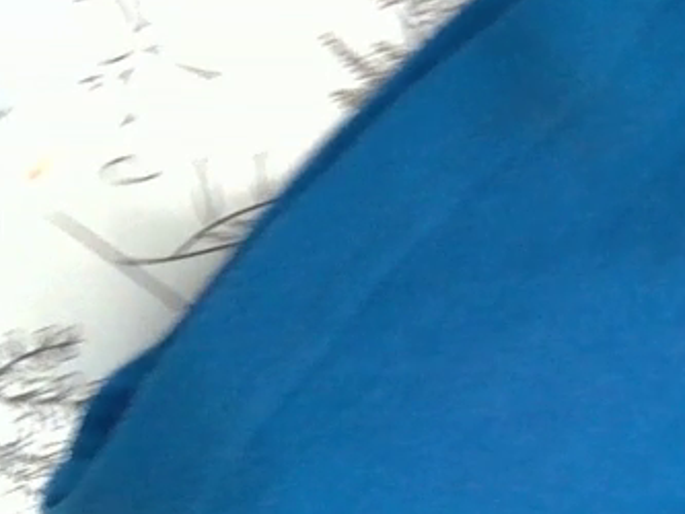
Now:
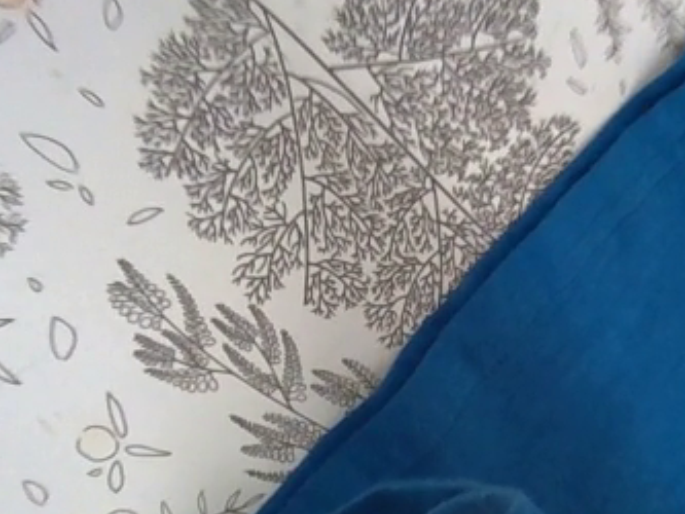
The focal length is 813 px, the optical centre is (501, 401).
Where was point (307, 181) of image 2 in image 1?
out of view
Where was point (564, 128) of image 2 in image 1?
out of view
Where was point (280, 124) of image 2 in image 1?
out of view
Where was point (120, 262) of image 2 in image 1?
out of view
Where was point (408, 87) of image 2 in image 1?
out of view
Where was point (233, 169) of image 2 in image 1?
out of view
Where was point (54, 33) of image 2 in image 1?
out of view
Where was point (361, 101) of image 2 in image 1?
out of view
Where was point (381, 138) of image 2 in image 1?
out of view
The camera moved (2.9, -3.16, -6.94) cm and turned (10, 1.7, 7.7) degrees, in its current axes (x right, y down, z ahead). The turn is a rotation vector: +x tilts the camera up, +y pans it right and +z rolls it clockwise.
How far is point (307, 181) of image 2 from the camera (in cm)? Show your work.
In image 1: out of view, so can't triangulate
Estimated depth ≈ 19.0 cm
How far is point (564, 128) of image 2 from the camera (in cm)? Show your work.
In image 1: out of view, so can't triangulate
Estimated depth ≈ 21.7 cm
